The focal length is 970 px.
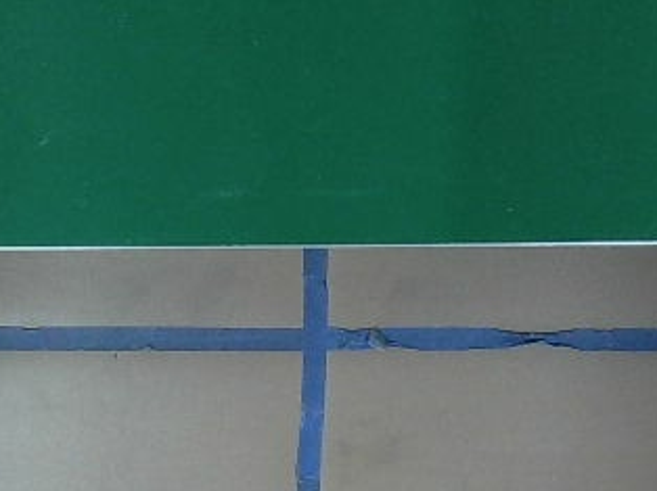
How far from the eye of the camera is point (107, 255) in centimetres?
38.9

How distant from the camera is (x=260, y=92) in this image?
1.041 ft

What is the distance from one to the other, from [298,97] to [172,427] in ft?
0.525

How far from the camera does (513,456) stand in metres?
0.419

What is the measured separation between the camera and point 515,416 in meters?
0.417

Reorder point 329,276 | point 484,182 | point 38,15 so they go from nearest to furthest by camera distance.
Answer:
point 38,15
point 484,182
point 329,276

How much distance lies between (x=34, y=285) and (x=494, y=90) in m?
0.196

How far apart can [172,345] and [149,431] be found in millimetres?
39

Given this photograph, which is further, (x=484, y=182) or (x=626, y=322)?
(x=626, y=322)

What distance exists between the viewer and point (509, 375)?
16.31 inches

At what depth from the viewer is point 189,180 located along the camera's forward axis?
31.8 centimetres

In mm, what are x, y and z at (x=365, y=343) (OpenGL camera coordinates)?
(15, -41, -406)

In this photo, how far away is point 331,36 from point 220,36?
0.036 meters

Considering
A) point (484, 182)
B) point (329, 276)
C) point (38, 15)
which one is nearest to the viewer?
point (38, 15)

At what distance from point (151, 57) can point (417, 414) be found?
0.191 m

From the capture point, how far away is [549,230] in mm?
332

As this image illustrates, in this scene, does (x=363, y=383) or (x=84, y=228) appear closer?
(x=84, y=228)

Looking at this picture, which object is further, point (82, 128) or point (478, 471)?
point (478, 471)

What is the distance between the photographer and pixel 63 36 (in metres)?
0.309

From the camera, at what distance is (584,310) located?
414 mm

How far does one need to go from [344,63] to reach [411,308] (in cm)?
12.5

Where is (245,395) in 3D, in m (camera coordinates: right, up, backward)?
(-0.035, -0.064, -0.403)

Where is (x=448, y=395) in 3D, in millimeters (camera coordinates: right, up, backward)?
(51, -64, -413)
